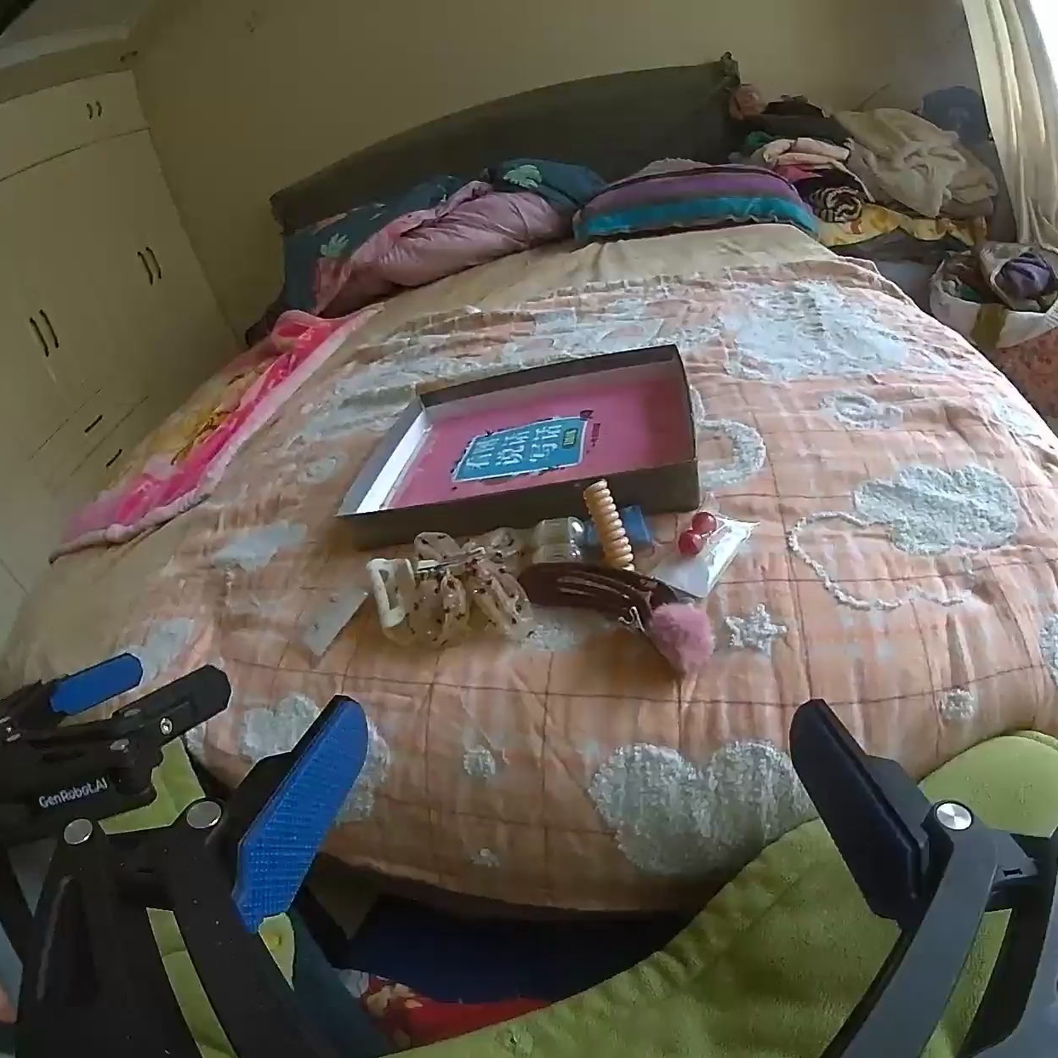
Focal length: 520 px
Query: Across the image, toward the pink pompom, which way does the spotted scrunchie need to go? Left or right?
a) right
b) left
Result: a) right
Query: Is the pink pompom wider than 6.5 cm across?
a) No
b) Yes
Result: a) No
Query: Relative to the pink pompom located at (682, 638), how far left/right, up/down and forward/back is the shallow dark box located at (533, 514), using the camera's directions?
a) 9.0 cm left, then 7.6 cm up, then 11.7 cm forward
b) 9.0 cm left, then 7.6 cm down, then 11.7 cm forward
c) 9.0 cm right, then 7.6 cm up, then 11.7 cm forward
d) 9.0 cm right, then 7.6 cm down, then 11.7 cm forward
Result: a) 9.0 cm left, then 7.6 cm up, then 11.7 cm forward
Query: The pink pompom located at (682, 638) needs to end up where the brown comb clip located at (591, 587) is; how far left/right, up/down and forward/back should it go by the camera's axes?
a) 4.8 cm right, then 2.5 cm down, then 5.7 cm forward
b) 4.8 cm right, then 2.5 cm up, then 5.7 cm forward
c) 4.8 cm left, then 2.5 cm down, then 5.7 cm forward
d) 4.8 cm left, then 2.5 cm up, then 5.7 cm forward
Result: d) 4.8 cm left, then 2.5 cm up, then 5.7 cm forward
